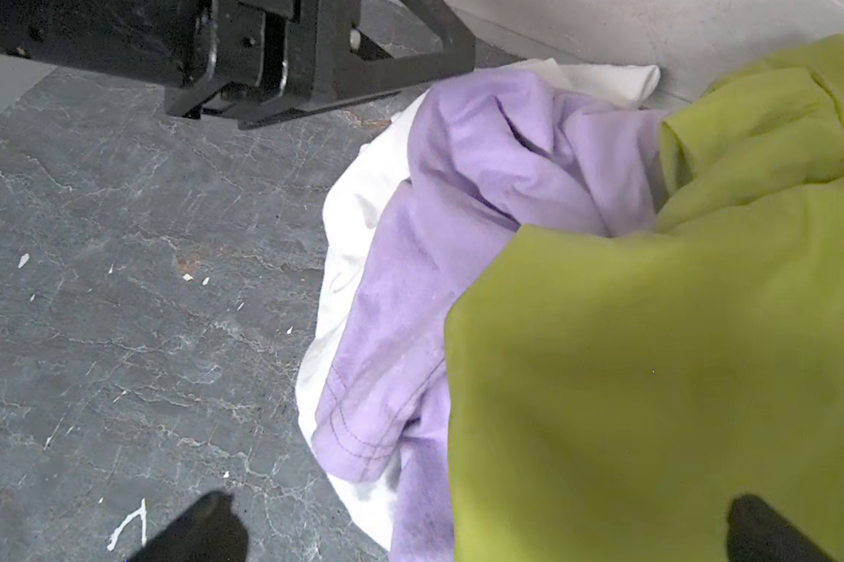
**Question:** If I pad the canvas so the white cloth at column 620, row 85 ends up centred, which side needs the extra padding, right or left?
**Answer:** right

**Question:** Would the white cloth at column 620, row 85 be left of centre in a horizontally flipped copy of this image?
**Answer:** yes

